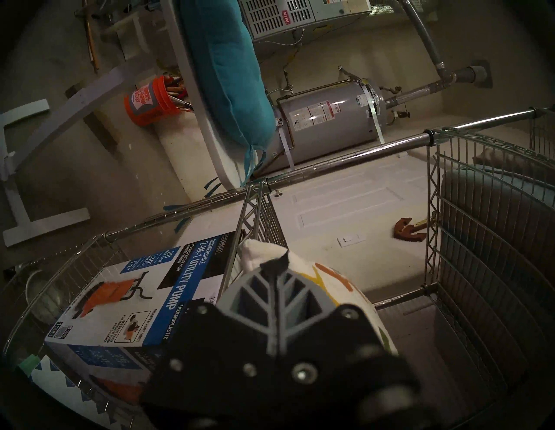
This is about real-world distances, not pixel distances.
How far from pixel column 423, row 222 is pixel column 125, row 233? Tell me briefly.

Around 1049 millimeters.

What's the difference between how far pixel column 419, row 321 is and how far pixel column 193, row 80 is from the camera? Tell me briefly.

About 278 millimeters.

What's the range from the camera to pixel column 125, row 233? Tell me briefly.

Depth: 427 millimeters.

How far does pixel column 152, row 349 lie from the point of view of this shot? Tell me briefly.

Somewhere near 183 millimeters.

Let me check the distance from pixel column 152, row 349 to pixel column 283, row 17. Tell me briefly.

roughly 1983 millimeters

